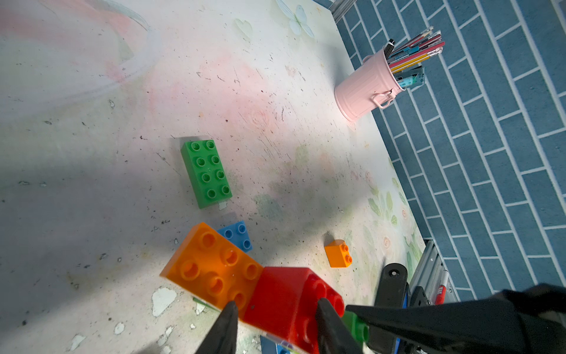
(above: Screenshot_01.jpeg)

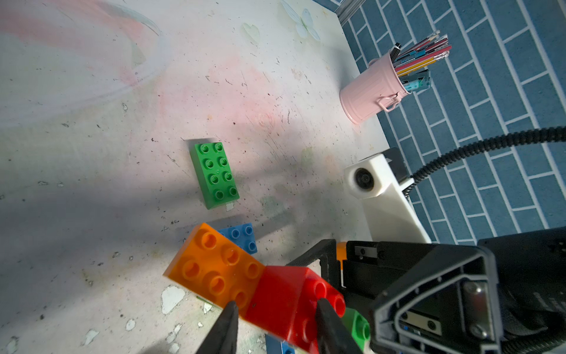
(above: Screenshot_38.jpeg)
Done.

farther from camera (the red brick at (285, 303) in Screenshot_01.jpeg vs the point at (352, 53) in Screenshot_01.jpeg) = the point at (352, 53) in Screenshot_01.jpeg
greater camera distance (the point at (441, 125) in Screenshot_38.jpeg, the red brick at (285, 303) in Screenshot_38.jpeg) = the point at (441, 125) in Screenshot_38.jpeg
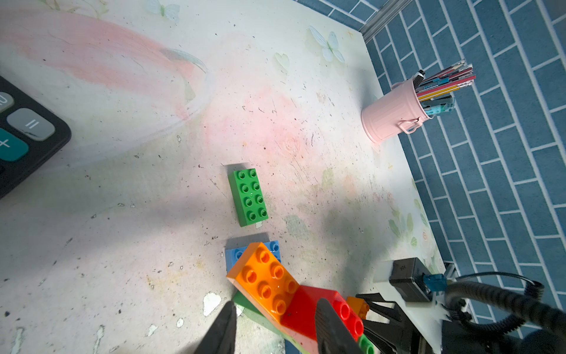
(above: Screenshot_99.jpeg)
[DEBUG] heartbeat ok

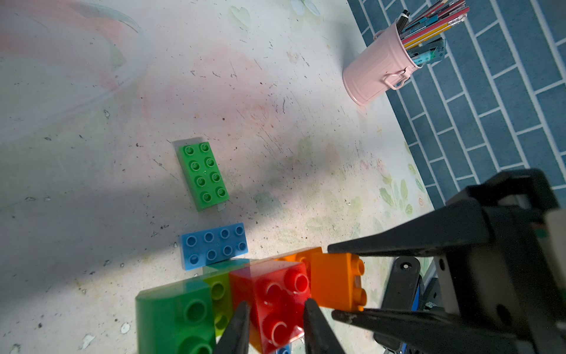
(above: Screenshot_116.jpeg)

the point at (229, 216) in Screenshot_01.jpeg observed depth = 228 mm
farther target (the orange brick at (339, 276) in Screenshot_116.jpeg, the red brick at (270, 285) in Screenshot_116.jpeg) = the orange brick
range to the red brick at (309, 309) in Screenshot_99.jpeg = 135 mm
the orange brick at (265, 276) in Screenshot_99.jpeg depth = 144 mm
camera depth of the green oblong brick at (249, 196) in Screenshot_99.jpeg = 243 mm
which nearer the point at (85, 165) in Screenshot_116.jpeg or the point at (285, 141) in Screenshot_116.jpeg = the point at (85, 165) in Screenshot_116.jpeg
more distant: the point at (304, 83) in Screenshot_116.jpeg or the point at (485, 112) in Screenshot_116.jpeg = the point at (485, 112) in Screenshot_116.jpeg
